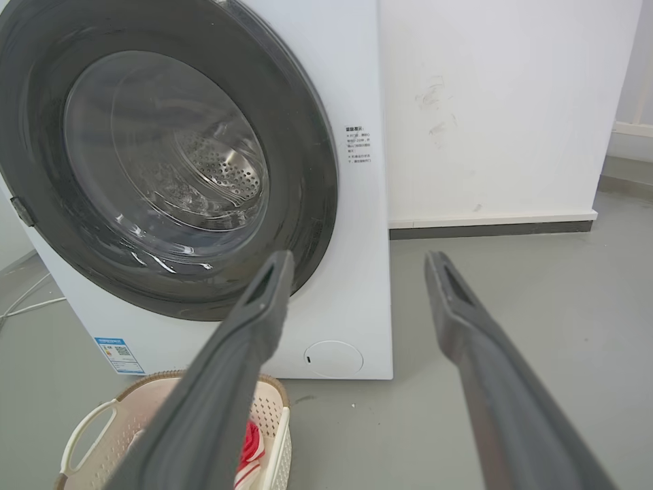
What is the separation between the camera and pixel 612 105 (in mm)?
844

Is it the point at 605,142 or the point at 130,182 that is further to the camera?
the point at 605,142

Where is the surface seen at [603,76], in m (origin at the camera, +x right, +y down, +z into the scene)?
(0.738, -0.452, 0.819)

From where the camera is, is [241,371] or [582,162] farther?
[582,162]

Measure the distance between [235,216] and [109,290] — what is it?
24.7cm

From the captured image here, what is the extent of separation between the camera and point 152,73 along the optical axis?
44.0cm

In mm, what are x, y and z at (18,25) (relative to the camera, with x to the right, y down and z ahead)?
(-354, -252, 386)

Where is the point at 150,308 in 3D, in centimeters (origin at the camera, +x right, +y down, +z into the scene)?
(-30.1, 10.9, 59.5)

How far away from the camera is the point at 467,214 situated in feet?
3.540

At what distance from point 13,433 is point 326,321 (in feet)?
2.392

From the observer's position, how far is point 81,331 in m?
0.993

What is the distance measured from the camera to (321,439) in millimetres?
622

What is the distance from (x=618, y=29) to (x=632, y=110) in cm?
71.4

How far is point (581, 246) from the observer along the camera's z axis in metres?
0.981

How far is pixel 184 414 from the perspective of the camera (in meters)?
0.065

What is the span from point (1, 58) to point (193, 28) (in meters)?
0.261

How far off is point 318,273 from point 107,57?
0.402 m

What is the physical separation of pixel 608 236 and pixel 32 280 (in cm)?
202.1

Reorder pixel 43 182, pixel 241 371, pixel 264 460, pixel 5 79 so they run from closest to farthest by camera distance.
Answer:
pixel 241 371, pixel 5 79, pixel 43 182, pixel 264 460

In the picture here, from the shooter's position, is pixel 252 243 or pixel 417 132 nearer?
pixel 252 243

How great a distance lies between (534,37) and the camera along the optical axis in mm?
801

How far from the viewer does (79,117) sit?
0.495 metres

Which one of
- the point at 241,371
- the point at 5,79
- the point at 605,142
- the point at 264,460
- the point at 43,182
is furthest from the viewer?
the point at 605,142
